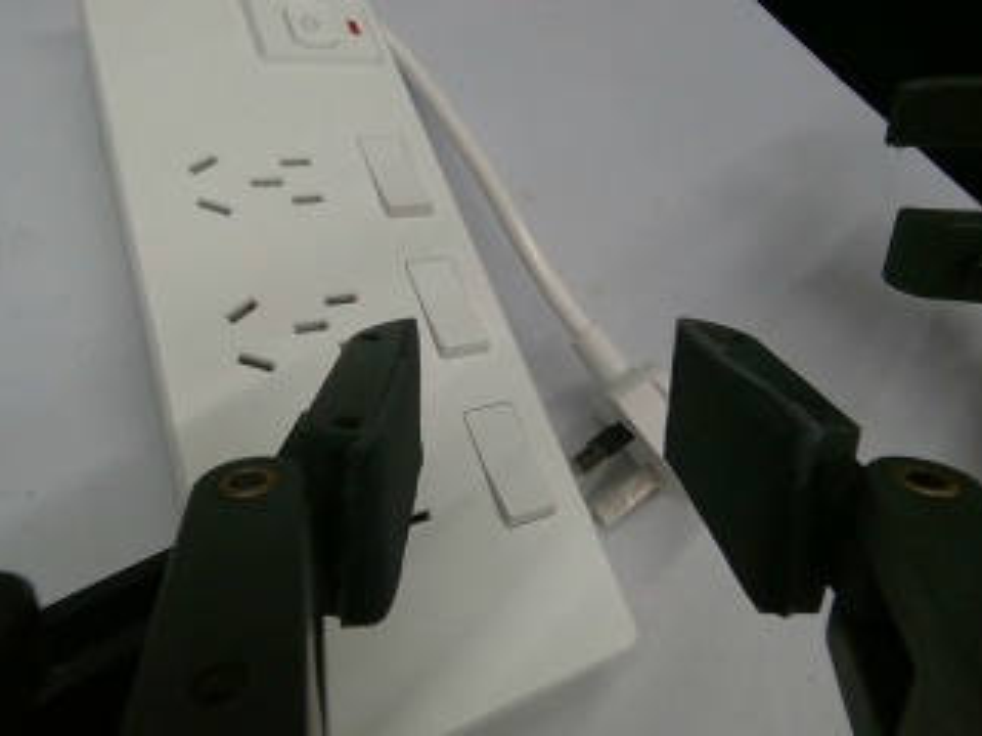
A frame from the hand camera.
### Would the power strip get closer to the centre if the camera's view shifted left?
yes

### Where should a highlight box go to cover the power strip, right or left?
left

